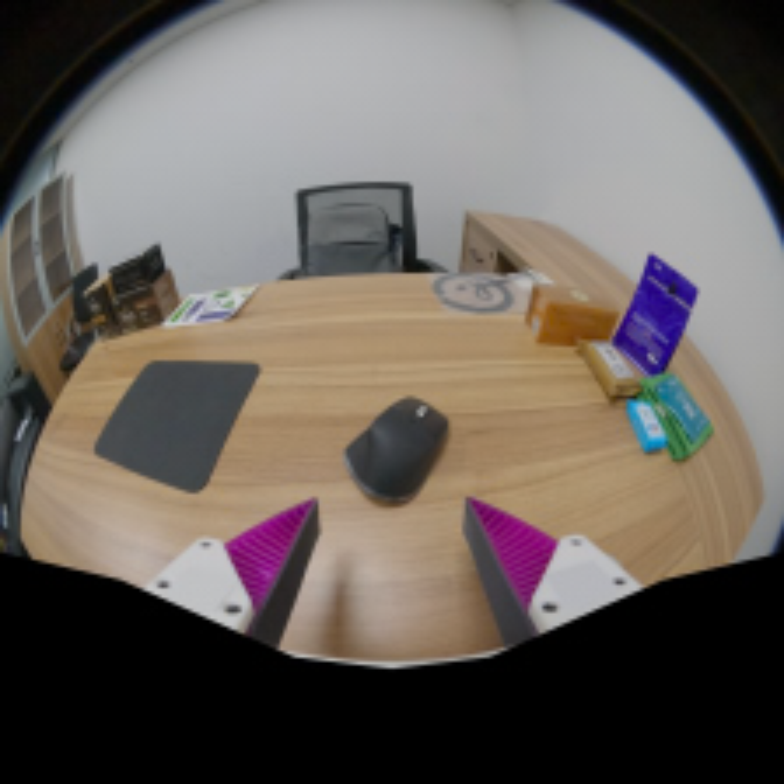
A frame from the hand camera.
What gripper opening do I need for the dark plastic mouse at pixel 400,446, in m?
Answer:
0.070 metres.
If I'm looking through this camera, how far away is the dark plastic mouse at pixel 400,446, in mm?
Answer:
263 millimetres.
